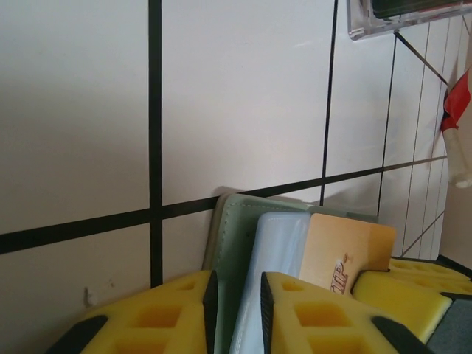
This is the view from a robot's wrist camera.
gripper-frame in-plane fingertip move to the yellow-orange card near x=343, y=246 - 2 in right and 1 in down
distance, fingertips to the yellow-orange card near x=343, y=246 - 3 in
